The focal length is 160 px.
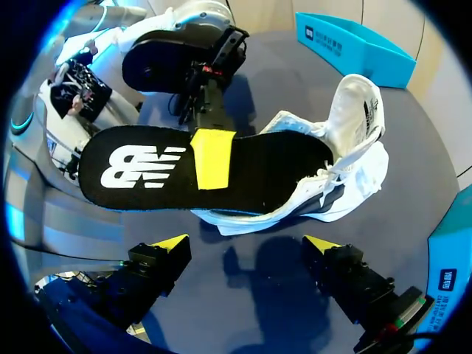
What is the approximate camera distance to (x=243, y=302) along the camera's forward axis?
0.587ft

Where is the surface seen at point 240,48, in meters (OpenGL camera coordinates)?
(-0.005, 0.102, -0.086)

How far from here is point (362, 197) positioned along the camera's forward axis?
15.9 centimetres

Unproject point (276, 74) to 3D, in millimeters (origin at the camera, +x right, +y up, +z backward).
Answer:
(80, 278, -330)

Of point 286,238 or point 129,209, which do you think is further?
point 286,238

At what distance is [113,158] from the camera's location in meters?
0.07

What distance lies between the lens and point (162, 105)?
0.38 meters

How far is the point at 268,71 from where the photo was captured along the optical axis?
0.34 metres

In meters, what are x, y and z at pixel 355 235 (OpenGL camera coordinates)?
(0.164, -0.080, -0.181)

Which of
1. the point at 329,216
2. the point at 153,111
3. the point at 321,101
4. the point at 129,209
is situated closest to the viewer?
the point at 129,209

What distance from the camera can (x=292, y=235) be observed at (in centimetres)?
20.3

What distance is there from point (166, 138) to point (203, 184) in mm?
42

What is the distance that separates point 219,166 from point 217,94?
0.06m

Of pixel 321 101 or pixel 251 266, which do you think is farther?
pixel 321 101

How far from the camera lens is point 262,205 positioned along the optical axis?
4.88 inches

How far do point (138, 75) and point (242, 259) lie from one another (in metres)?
0.25

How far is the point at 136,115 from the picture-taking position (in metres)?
1.36

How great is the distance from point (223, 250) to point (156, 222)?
145 mm

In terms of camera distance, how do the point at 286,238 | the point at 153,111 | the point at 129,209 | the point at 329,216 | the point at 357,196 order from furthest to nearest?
the point at 153,111, the point at 286,238, the point at 329,216, the point at 357,196, the point at 129,209

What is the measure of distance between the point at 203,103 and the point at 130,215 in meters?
0.31

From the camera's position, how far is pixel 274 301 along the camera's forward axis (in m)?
0.17

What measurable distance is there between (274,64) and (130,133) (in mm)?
441

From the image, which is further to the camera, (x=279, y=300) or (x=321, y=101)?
(x=321, y=101)
